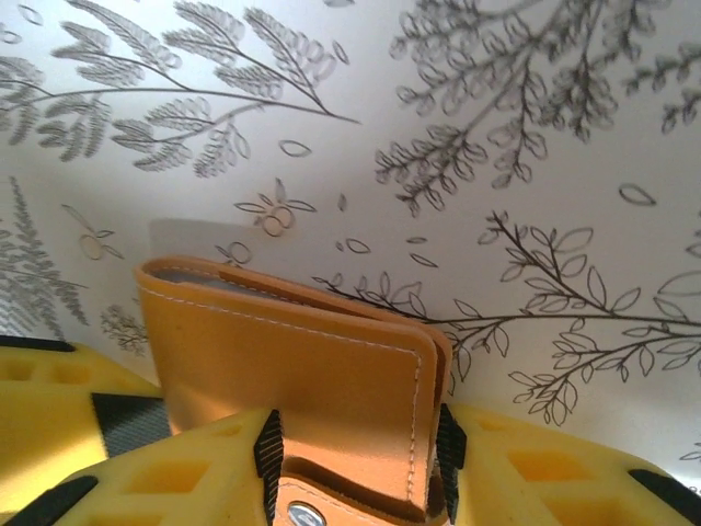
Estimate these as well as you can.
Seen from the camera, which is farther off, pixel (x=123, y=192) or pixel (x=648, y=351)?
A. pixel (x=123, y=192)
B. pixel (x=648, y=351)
A
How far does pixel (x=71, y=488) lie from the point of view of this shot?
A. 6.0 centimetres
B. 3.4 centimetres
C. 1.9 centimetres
A
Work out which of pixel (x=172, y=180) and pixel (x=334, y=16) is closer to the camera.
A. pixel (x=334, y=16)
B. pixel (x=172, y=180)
A
